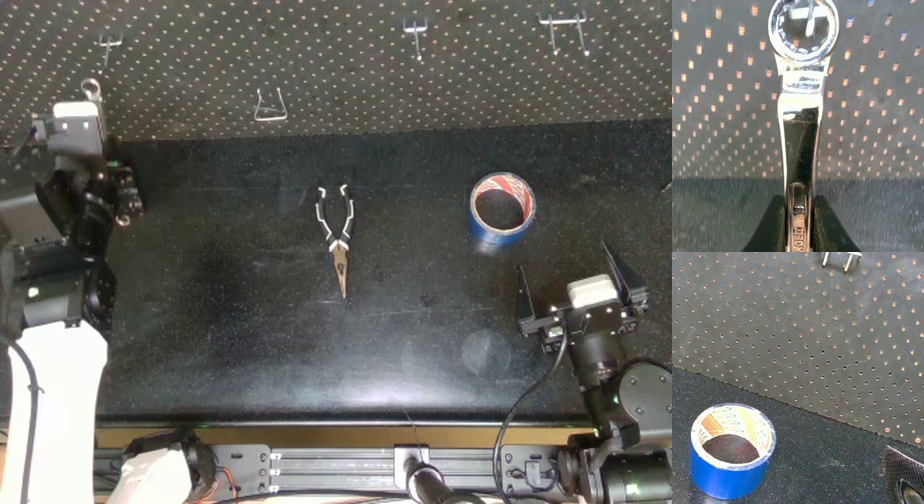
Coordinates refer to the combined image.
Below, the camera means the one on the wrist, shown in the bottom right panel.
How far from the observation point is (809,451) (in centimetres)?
31.2

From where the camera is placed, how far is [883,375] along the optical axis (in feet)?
1.14

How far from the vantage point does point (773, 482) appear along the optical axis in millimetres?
256

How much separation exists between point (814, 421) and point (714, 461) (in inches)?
7.62

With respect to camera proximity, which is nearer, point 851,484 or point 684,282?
point 851,484

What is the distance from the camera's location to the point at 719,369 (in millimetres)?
371

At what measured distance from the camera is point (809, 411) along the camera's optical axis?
384 millimetres

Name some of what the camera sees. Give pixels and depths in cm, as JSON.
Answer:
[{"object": "tape roll", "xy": [733, 448], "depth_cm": 27.7}]

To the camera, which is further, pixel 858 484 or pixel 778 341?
pixel 778 341

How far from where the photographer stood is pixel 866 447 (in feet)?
1.16

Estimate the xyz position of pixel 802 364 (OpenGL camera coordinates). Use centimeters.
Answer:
(0.6, 2.1, -35.2)

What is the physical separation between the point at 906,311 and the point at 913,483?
27.7cm

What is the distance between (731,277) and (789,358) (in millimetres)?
142

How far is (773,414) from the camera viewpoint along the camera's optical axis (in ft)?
1.15

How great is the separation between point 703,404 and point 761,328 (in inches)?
5.52

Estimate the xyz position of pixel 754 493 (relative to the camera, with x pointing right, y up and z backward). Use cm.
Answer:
(-4.6, -12.3, -23.7)

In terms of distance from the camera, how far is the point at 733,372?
1.215 feet

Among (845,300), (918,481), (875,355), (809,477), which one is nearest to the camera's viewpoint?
(918,481)
